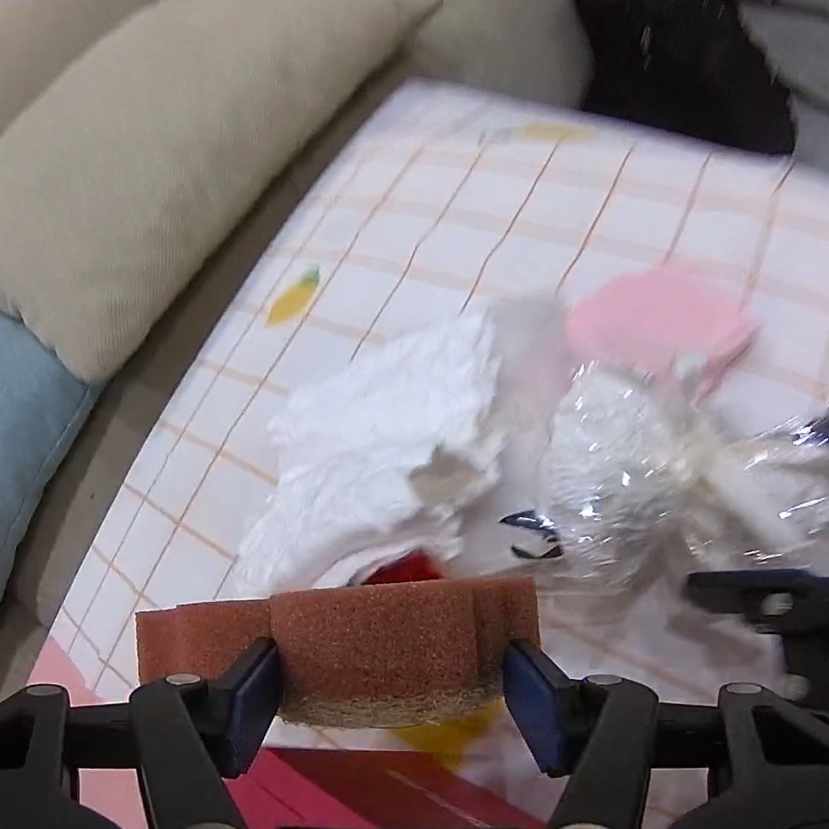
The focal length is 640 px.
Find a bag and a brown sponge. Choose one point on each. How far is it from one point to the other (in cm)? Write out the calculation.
Bag: at (619, 477), depth ≈ 20.3 cm
Brown sponge: at (371, 640), depth ≈ 13.9 cm
Gap in the image plane ≈ 8.7 cm
Depth gap = 20.3 − 13.9 = 6.4 cm
Total distance = √(gap in the image plane² + depth gap²) = √(8.7² + 6.4²) = 10.8 cm
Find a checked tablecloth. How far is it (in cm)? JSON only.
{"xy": [568, 213], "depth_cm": 33.7}
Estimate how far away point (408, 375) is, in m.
0.328
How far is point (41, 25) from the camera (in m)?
0.725
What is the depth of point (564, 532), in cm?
21.5
